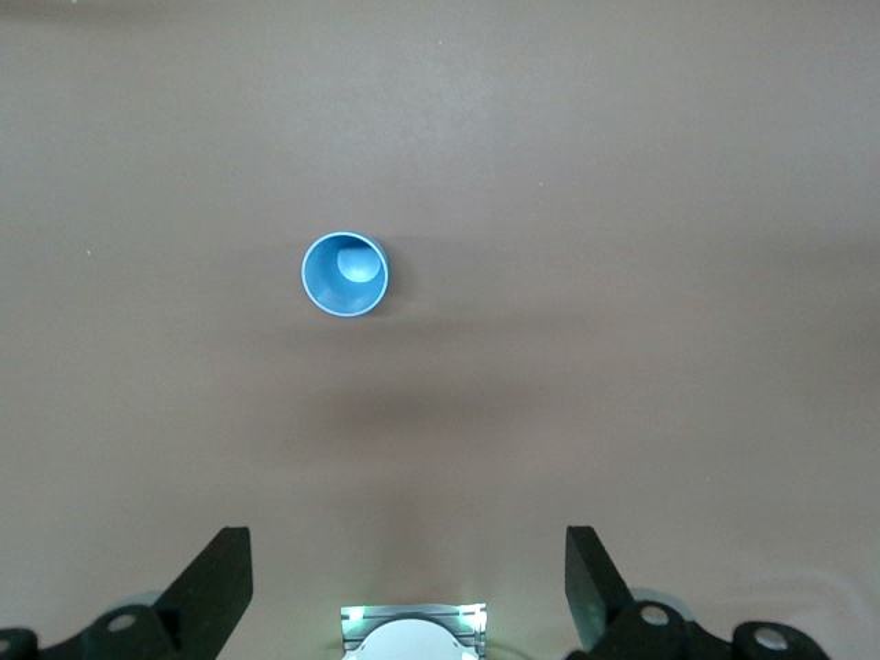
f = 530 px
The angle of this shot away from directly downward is 15 deg.
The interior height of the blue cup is 9.5 cm.
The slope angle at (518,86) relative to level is 0 deg.
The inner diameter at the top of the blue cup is 7.3 cm.
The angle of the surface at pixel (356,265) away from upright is 88 deg.
